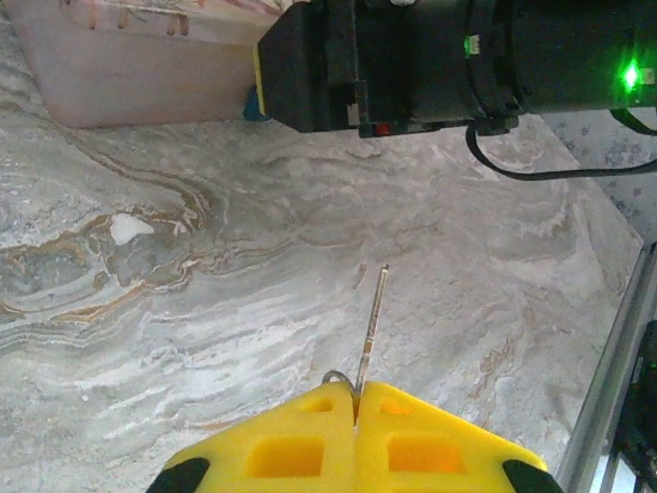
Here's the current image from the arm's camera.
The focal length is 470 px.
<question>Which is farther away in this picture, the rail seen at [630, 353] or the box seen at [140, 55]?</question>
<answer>The rail</answer>
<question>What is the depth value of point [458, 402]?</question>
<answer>0.315 meters</answer>
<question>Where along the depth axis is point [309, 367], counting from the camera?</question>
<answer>0.271 meters</answer>
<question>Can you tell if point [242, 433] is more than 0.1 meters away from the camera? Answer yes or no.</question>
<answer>No</answer>
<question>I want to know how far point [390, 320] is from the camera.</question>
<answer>0.319 meters</answer>
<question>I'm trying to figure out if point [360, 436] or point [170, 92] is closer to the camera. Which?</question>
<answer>Point [360, 436]</answer>
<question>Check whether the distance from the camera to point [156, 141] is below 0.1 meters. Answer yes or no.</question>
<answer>No</answer>
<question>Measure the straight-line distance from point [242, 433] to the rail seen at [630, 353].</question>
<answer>0.503 meters</answer>
